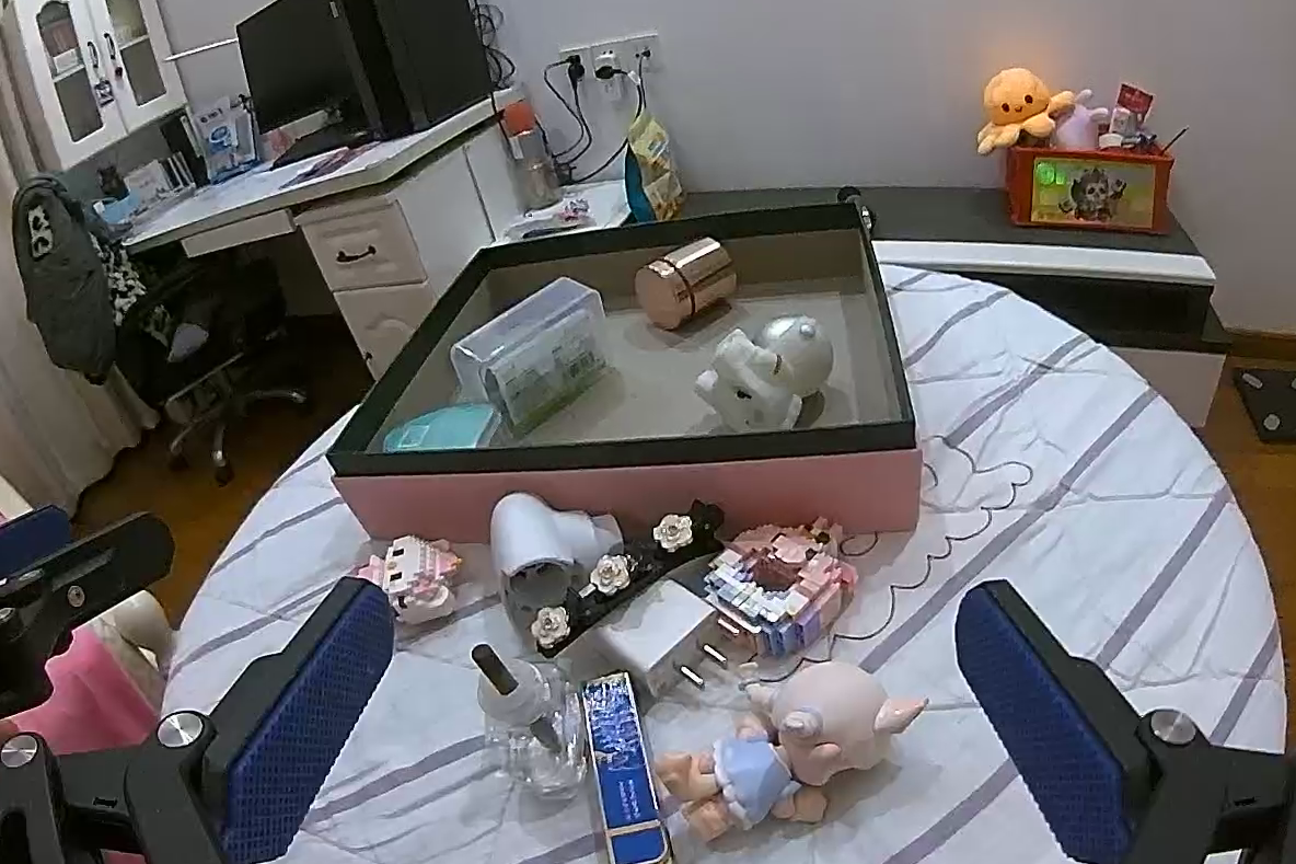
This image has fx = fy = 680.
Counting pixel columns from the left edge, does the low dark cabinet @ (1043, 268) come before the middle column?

no

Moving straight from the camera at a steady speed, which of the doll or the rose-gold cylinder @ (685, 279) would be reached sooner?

the doll

